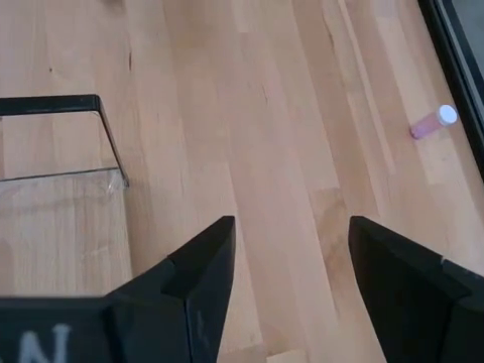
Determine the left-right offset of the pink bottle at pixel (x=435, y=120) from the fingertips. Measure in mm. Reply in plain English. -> Measured left/right from the fingertips, the pink bottle at pixel (x=435, y=120) sits 229 mm right.
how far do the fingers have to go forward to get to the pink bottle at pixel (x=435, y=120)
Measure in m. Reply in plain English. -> The along-axis distance from the fingertips to the pink bottle at pixel (x=435, y=120) works out to 0.344 m.
